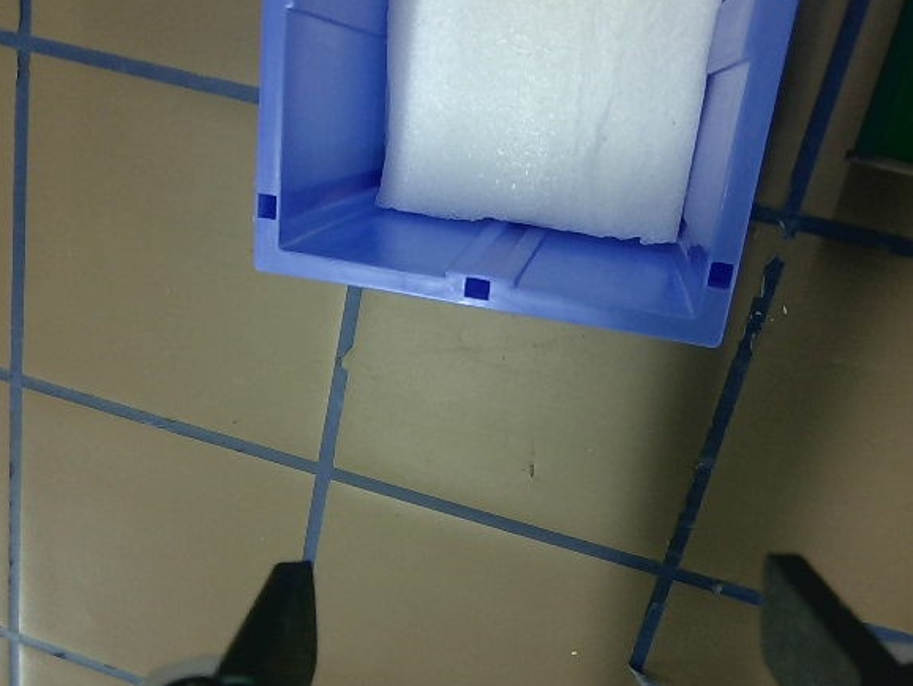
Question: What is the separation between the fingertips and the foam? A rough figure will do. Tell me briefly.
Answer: I'd put it at 29 centimeters.

